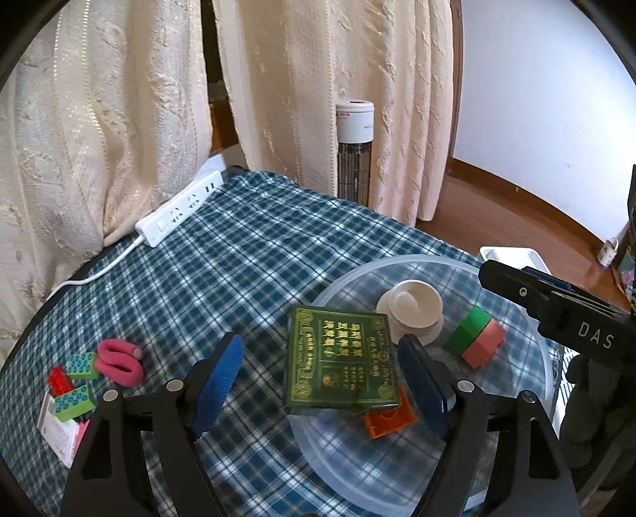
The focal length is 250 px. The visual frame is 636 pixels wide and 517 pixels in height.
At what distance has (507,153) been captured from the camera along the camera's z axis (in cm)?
156.1

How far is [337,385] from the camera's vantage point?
0.122m

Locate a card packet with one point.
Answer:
[59, 433]

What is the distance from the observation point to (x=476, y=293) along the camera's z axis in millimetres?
224

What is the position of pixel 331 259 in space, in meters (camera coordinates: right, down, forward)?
(0.014, -0.013, 0.276)

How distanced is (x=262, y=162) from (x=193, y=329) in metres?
0.421

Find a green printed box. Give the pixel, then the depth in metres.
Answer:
(342, 362), 0.132 metres

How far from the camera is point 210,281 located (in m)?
0.264

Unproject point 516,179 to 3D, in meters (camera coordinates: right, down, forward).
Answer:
(1.861, -0.860, 1.645)

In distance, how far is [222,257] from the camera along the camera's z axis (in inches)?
11.51

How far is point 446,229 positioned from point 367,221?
1.403m

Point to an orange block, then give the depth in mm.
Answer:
(390, 422), 137 mm

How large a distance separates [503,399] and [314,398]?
9.0 cm

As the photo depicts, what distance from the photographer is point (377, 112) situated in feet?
2.120

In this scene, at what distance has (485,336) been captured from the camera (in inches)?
6.27

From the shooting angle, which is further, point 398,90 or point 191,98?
point 398,90

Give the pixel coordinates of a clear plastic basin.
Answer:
(398, 266)

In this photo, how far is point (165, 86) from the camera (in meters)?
0.205

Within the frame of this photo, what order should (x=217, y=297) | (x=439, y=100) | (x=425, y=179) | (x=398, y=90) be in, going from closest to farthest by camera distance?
(x=217, y=297), (x=398, y=90), (x=439, y=100), (x=425, y=179)

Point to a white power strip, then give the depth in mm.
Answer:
(179, 206), 346 mm

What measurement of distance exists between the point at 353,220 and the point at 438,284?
0.467 ft

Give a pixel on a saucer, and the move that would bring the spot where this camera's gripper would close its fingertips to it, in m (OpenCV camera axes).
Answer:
(432, 333), offset (0.098, 0.020, 0.062)

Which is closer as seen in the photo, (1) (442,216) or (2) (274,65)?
(2) (274,65)
